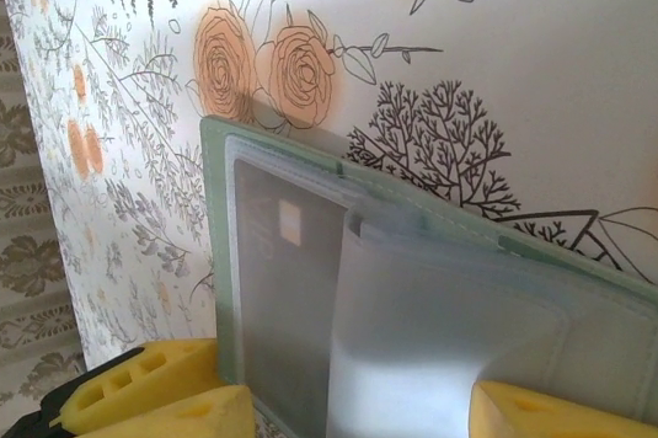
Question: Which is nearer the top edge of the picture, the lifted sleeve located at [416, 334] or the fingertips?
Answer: The lifted sleeve located at [416, 334] is closer to the top edge than the fingertips.

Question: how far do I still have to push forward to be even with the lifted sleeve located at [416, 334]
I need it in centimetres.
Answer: 1.0 centimetres ahead.

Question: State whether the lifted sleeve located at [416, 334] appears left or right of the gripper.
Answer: The answer is right.

